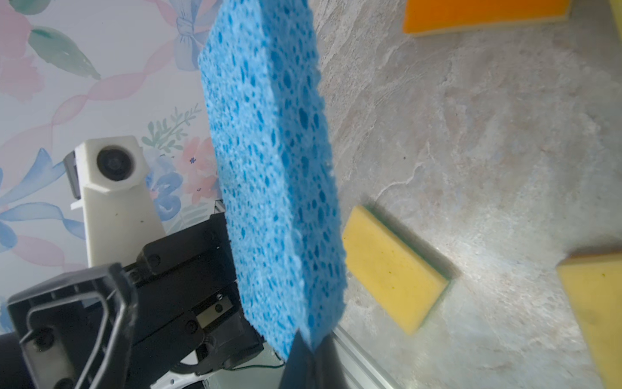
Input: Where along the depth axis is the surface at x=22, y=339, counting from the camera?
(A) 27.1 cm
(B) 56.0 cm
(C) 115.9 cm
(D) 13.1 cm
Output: D
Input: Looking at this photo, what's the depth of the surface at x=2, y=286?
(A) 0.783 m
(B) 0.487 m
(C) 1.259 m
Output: B
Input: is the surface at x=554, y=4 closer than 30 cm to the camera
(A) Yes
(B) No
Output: A
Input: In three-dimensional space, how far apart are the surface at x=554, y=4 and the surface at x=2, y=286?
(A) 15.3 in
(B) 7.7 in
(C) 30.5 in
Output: C
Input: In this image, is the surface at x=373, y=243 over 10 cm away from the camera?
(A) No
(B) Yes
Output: B
